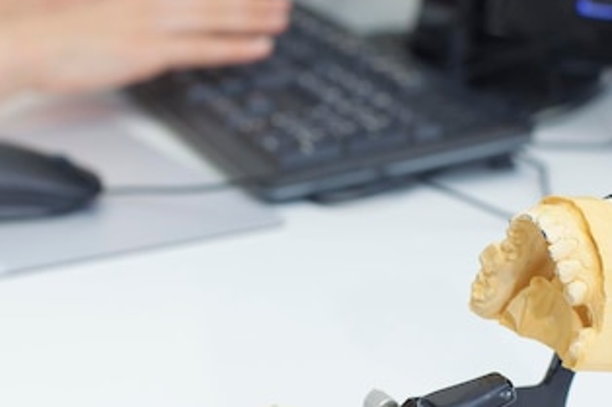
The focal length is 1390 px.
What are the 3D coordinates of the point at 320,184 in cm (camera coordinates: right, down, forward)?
(1, -1, 83)

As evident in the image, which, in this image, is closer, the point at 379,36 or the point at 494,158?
the point at 494,158

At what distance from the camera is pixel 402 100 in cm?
91

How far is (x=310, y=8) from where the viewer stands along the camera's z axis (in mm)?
1143

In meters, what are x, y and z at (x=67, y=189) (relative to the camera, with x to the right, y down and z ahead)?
(-0.14, -0.01, 0.80)

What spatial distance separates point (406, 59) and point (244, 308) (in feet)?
1.16

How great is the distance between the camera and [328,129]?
0.88m

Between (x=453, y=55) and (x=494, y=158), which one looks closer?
(x=494, y=158)

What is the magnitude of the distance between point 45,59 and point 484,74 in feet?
1.08

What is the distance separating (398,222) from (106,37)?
0.93 feet

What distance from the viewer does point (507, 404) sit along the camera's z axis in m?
0.52

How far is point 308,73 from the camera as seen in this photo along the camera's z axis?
0.98 metres

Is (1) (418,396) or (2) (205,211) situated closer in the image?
(1) (418,396)

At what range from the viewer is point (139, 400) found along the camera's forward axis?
2.01 ft

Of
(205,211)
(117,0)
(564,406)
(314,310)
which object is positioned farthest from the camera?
(117,0)

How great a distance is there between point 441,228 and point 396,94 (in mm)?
148

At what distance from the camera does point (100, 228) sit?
79 centimetres

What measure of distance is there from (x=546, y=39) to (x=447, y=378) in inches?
20.3

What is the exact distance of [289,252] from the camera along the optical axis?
0.77m

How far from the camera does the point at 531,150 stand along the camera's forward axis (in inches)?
36.6

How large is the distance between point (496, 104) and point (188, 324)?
1.05 ft

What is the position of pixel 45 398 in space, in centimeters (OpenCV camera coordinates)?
(-11, 9, 62)

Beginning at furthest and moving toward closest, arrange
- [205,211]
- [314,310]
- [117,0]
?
[117,0] > [205,211] > [314,310]
